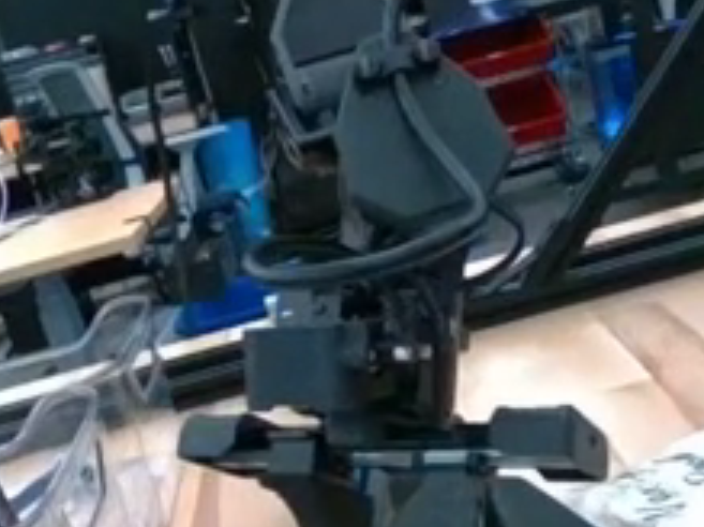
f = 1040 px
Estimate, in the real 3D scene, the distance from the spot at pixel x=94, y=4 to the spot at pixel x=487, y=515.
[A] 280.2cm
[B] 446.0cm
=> [B] 446.0cm
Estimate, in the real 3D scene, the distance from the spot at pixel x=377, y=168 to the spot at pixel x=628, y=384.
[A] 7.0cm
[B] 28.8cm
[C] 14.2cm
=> [B] 28.8cm
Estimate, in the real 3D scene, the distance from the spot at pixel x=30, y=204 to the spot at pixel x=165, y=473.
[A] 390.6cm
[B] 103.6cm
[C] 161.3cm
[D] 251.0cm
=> [D] 251.0cm
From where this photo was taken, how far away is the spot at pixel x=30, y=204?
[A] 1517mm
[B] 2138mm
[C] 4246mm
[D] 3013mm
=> [D] 3013mm
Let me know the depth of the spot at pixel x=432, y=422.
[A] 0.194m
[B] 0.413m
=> [B] 0.413m
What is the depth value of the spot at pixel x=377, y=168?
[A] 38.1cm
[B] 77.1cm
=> [A] 38.1cm
